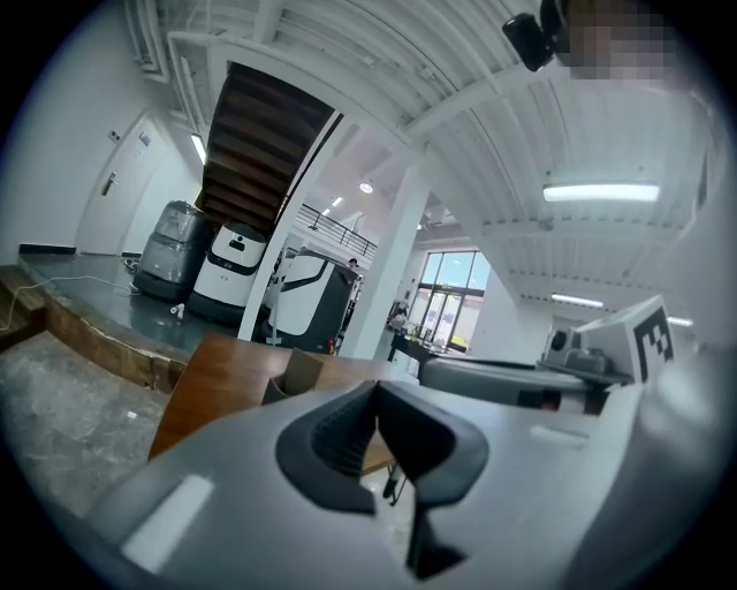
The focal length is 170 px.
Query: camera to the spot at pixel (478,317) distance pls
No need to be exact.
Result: 5.5 m
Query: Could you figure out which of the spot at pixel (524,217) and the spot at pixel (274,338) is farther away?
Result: the spot at pixel (524,217)
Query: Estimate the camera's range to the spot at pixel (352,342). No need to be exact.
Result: 1.4 m
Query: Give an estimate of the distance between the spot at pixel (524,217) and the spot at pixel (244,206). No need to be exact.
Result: 3.9 m
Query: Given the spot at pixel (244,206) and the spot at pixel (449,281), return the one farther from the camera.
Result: the spot at pixel (449,281)
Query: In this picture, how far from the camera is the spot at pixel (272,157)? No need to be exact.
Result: 1.6 m
